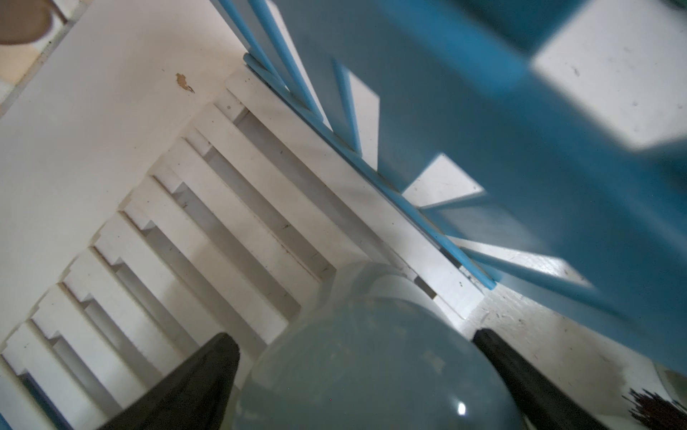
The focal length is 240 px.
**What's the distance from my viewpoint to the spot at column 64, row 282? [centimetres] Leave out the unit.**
17.6

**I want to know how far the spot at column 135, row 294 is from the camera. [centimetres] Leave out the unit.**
17.4

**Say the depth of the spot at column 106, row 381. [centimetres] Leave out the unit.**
16.6

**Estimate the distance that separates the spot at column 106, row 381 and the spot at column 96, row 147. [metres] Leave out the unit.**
0.168

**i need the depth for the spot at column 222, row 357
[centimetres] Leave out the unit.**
8.8

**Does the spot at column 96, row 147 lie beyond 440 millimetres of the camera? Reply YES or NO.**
NO

